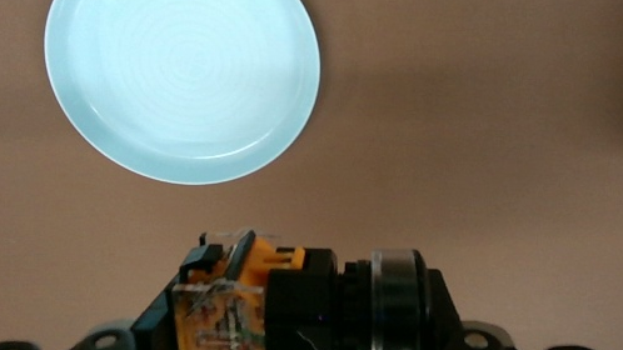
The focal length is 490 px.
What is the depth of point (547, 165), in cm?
42.4
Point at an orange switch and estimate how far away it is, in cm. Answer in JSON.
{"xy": [304, 324], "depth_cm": 11.7}
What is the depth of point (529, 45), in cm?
37.5
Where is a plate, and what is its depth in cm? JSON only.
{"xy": [180, 54], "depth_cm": 34.7}
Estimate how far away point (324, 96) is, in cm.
37.6
